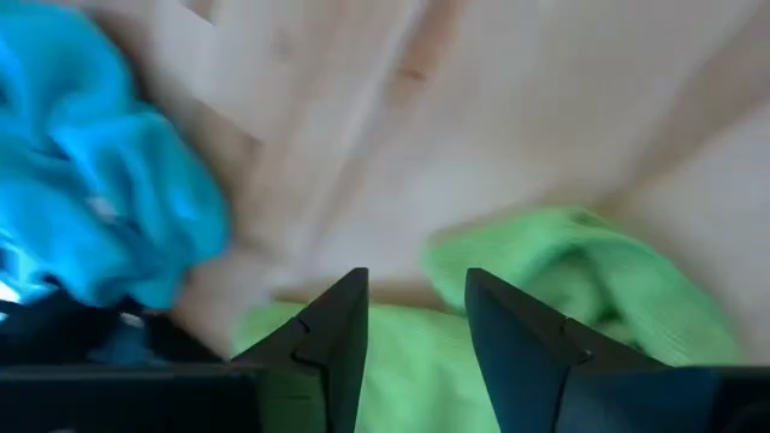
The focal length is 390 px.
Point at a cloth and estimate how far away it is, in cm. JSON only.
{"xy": [113, 209], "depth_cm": 22.6}
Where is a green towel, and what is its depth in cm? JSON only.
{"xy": [551, 250], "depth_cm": 14.5}
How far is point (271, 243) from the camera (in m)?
0.228
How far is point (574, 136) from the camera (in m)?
0.150
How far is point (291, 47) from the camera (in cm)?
17.5
